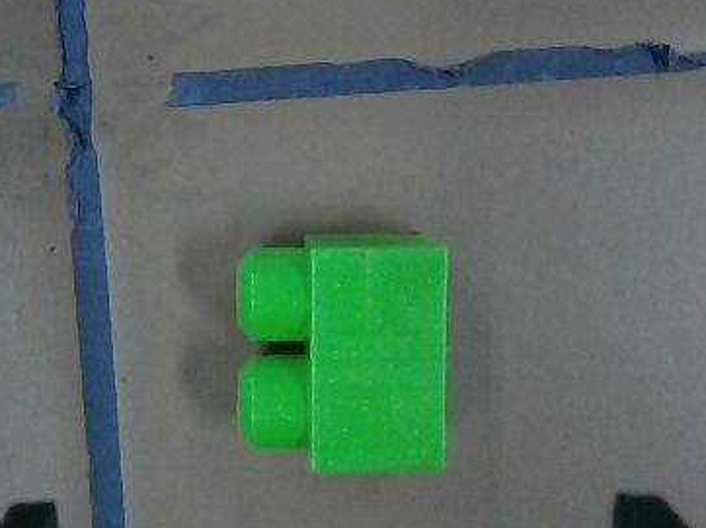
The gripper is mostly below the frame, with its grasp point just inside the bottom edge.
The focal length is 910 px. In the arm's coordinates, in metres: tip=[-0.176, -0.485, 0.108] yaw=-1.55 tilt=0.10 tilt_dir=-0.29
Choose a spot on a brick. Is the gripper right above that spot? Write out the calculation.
Brick: at (348, 353)
Going straight down, the gripper lands at: (297, 398)
Gap right in the image ≈ 0.013 m
Gap up in the image ≈ 0.013 m
Image right, in the arm's axes = (cos(yaw), sin(yaw)) = (cos(-1.55), sin(-1.55)) = (0.021, -1.000)
Image up, in the arm's axes = (-sin(yaw), cos(yaw)) = (1.000, 0.021)
Move = gap right * image right + gap up * image up = 0.013 * (0.021, -1.000) + 0.013 * (1.000, 0.021) = (0.013, -0.013) m
Target = tip + move = (-0.176, -0.485) + (0.013, -0.013) = (-0.163, -0.498) m
Length of the move = sqrt(0.013^2 + (-0.013)^2) = 0.018 m
Lined up (within 0.02 m)? 0.018 < 0.02, so yes
